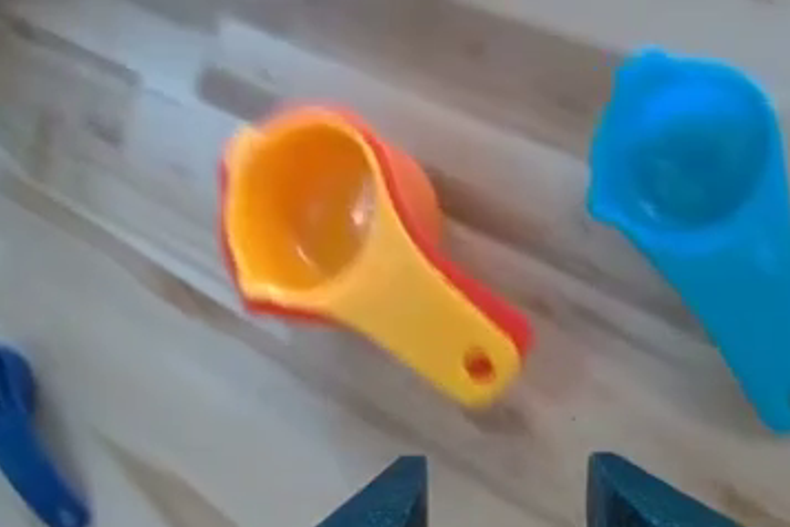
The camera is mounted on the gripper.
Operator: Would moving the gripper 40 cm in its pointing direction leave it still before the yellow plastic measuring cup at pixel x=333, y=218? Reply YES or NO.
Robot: NO
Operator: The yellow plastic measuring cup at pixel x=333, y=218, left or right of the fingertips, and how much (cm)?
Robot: 6.1 cm to the left
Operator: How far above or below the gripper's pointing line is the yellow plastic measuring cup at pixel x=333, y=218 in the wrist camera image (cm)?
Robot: 0.7 cm up
